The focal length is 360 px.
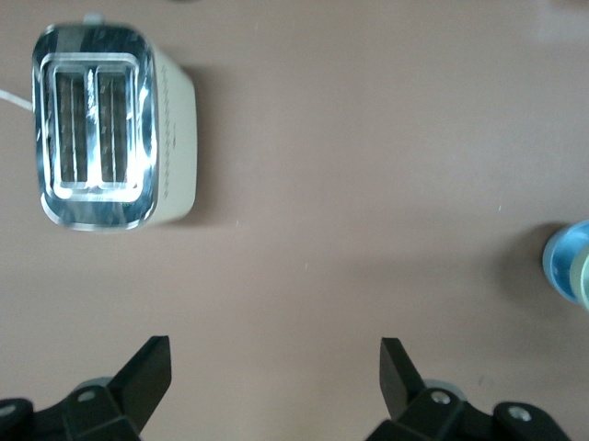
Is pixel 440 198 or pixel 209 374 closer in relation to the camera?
pixel 440 198

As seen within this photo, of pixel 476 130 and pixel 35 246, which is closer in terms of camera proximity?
pixel 476 130

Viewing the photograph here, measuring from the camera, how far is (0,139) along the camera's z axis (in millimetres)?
617

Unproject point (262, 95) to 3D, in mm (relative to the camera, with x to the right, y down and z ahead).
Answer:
(-58, -216, 593)

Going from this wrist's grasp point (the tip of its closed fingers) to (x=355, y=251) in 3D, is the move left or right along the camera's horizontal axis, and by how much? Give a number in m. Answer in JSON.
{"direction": "right", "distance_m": 0.110}

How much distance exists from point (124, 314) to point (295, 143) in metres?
0.430

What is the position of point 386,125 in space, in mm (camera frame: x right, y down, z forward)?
(147, -165, 590)

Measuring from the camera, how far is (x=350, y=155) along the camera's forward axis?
597 millimetres

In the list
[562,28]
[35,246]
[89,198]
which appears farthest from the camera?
[35,246]

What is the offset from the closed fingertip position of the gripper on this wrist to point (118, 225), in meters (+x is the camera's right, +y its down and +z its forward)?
(-0.216, -0.061, 0.284)

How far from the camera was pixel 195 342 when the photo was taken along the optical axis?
2.086 ft

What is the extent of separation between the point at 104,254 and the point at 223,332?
0.827 ft

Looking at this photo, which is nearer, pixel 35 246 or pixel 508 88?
pixel 508 88

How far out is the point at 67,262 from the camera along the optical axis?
63.2cm

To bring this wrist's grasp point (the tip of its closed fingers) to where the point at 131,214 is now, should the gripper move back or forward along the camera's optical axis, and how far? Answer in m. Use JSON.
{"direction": "forward", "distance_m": 0.282}

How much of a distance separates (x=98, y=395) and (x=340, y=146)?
0.539 m

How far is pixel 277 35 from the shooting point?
0.584m

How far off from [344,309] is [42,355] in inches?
21.97

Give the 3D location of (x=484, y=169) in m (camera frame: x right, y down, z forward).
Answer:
(0.311, -0.092, 0.590)

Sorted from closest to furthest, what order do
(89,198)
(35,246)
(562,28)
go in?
(89,198) → (562,28) → (35,246)

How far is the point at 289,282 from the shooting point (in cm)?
62.0

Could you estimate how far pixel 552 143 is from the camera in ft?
1.909

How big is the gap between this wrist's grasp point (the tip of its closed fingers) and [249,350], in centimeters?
50.2

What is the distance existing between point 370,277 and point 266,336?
0.210 m

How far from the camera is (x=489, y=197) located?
1.948 ft

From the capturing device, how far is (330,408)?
2.089 ft

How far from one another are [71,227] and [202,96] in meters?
0.294
